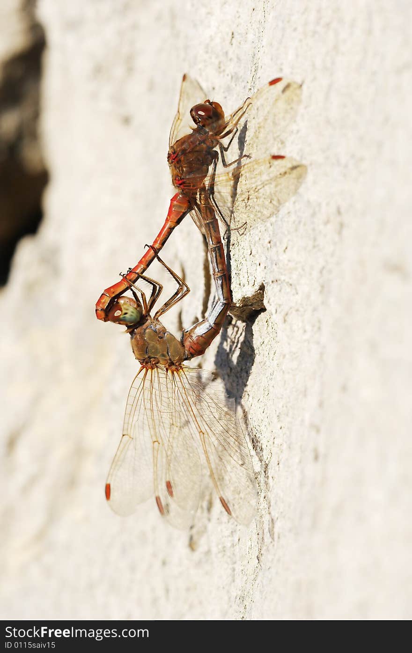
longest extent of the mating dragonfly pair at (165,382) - 0.08 metres
